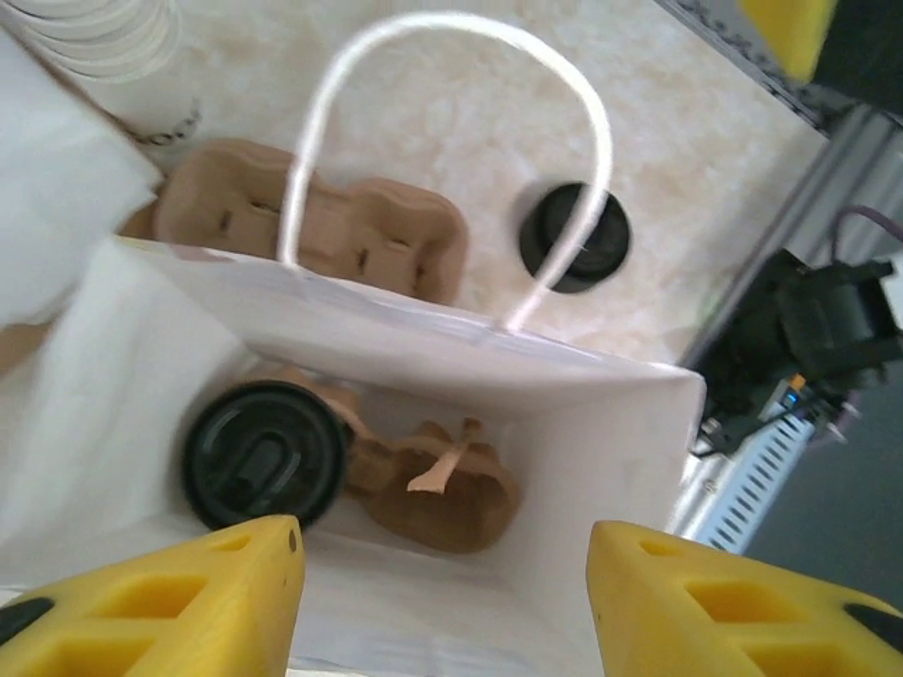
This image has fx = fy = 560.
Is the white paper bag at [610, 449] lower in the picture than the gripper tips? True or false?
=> False
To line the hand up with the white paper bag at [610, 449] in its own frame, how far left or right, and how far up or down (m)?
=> right 0.075; down 0.082
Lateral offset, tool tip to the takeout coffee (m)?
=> left 0.096
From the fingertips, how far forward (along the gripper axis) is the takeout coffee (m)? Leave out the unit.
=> 0.167
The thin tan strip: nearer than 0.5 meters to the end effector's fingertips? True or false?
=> True
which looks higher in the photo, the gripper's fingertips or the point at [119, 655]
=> The gripper's fingertips
